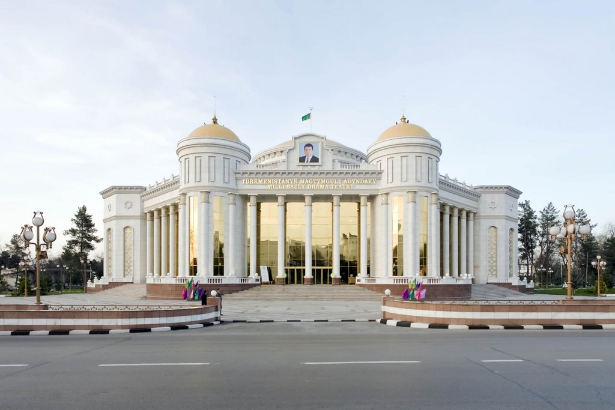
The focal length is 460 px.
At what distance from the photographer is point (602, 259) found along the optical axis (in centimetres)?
7562

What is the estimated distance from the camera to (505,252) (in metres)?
56.6

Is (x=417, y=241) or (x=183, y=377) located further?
(x=417, y=241)

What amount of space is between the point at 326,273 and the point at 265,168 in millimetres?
13154

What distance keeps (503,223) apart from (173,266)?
39776 millimetres

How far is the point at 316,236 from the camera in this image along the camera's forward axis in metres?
50.2

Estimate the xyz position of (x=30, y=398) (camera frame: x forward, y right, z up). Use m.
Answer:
(8.20, -4.91, -3.44)

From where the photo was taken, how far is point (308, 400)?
26.2 feet

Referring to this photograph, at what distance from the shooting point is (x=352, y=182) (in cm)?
4675

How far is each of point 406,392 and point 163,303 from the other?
30480 millimetres

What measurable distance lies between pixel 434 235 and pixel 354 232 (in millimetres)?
8739

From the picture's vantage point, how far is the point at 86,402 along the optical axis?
7957 mm

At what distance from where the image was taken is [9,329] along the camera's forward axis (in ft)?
58.5

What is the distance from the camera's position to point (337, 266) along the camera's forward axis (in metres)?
46.8

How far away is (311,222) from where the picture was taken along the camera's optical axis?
46625 millimetres

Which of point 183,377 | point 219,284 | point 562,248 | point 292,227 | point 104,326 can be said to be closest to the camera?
point 183,377

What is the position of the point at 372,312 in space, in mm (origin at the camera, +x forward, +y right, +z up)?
(27000, 3772, -6281)

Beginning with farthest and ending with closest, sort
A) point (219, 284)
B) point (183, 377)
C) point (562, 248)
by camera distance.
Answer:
point (219, 284) → point (562, 248) → point (183, 377)

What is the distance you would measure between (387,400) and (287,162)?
40.1 metres

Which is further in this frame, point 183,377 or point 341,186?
point 341,186

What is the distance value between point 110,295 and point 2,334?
34.3 meters

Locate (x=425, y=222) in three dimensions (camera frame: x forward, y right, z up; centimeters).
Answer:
(4519, 1154, -170)

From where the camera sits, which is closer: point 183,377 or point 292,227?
point 183,377
